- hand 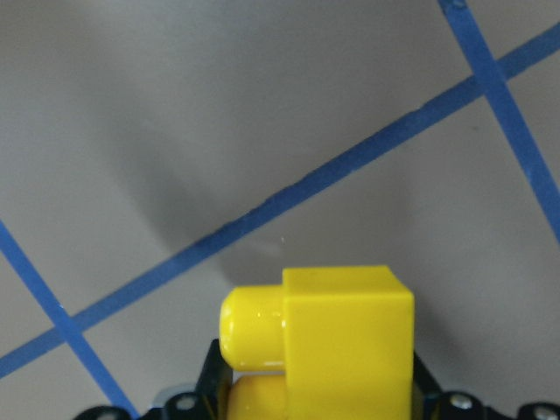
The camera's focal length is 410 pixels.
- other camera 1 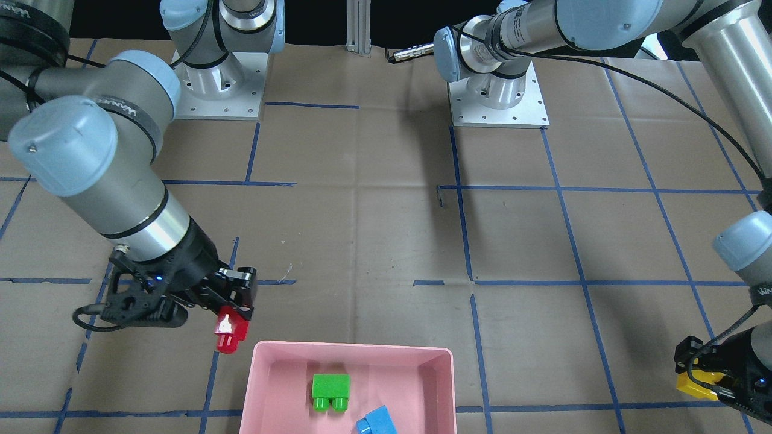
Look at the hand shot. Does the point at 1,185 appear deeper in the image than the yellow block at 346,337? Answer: yes
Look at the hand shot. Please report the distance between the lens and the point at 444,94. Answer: 18.3 cm
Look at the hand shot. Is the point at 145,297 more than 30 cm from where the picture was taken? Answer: no
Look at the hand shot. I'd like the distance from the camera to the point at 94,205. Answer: 20.2 cm
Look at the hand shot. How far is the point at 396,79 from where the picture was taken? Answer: 18.2 cm
